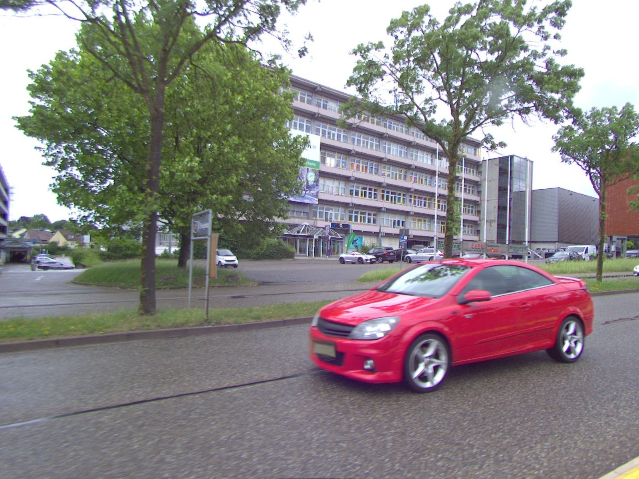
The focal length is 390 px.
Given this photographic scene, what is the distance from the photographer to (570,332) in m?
5.49

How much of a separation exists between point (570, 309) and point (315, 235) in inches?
2012

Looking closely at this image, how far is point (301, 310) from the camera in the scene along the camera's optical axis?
29.7 feet

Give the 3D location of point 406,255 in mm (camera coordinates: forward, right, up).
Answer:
(40844, 9008, -1562)

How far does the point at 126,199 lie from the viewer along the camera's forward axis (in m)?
14.6

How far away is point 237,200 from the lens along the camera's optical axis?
17718mm

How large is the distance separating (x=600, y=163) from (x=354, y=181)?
169 ft

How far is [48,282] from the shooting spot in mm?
15366

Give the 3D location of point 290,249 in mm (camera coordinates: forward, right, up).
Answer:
(47751, -3579, -1189)

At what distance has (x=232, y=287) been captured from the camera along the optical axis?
1503 cm

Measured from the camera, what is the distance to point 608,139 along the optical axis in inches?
633

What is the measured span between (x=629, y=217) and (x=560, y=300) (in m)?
74.4

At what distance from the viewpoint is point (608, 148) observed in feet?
54.0

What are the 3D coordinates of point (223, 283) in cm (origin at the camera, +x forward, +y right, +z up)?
(1603, -393, -170)

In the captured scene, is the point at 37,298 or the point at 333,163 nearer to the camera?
the point at 37,298

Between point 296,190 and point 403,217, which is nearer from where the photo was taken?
point 296,190

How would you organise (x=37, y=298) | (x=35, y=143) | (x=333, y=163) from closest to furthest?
(x=37, y=298)
(x=35, y=143)
(x=333, y=163)

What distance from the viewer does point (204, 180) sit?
16.0m

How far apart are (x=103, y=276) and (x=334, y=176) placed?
51681 millimetres

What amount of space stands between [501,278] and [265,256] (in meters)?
42.7

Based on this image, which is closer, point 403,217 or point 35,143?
point 35,143

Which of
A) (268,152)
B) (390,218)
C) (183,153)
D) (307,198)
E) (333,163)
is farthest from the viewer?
(390,218)

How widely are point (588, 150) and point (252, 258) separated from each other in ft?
111
